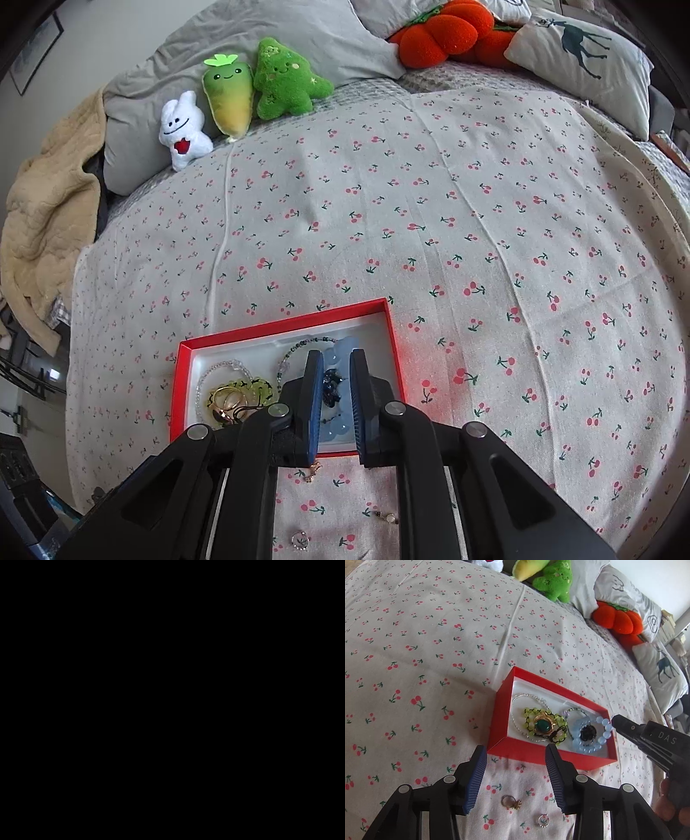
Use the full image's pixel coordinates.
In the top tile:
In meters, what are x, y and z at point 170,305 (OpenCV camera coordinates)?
(-0.216, 0.019, 0.295)

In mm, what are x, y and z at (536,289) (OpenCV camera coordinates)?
(173, -1, 182)

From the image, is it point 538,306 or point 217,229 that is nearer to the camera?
point 538,306

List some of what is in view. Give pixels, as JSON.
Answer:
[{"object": "blue bracelet", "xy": [331, 387]}, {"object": "ring", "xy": [299, 541]}, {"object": "beige blanket", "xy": [47, 206]}, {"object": "orange cushion", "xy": [444, 33]}]

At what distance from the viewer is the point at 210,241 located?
13.42 inches

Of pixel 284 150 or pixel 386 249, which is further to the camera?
pixel 284 150

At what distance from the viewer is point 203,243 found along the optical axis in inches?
13.54

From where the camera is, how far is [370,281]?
23.7 cm

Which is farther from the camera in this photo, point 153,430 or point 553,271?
point 153,430

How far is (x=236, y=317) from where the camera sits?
26.2 centimetres

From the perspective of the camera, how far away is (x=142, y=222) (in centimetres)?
39.0

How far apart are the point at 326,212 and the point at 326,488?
0.895 feet

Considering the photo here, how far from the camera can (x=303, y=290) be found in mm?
251

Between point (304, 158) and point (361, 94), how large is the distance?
0.284m

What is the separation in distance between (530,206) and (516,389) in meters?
0.198

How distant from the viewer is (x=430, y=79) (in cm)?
43.8

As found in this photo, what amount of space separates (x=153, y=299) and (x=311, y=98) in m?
0.496

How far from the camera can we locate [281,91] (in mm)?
417
